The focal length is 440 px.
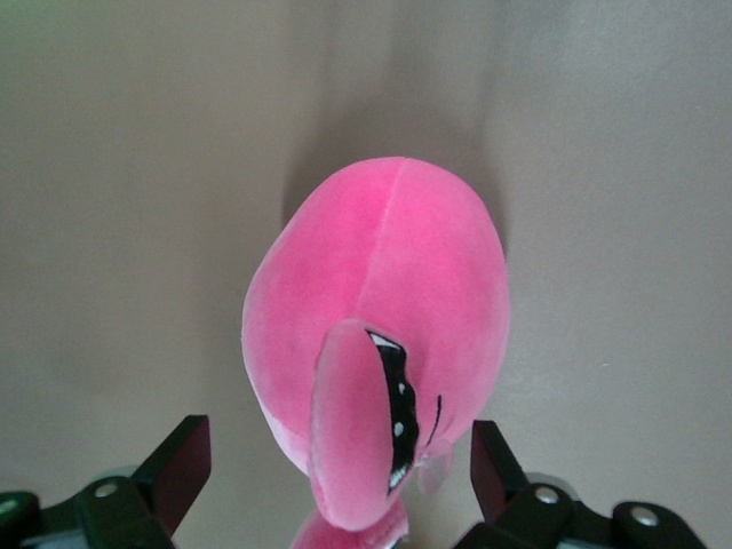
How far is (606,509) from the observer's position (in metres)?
0.311

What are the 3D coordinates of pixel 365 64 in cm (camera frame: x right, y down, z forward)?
(-0.2, -12.6, 25.9)

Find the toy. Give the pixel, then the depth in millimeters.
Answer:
(389, 297), 167 millimeters

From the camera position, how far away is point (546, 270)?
0.268 m

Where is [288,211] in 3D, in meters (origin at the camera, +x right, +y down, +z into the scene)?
(-0.056, -0.047, 0.306)

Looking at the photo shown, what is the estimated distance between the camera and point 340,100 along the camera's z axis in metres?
0.270

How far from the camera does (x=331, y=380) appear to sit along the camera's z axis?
129mm

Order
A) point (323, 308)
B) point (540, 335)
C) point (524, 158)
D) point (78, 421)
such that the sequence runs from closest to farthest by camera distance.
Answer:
point (323, 308) → point (524, 158) → point (540, 335) → point (78, 421)

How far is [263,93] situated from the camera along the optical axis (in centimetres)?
28.3

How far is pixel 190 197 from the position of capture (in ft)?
1.070

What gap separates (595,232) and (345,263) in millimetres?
161

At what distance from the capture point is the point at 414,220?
18.5 cm

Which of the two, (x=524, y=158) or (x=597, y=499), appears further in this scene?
(x=597, y=499)

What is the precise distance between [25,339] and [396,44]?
44.9 cm

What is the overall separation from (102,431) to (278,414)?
38.9 centimetres

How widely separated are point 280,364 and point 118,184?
25.7 centimetres

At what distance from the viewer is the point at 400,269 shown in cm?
17.3

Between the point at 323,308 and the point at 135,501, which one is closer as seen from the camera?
the point at 135,501
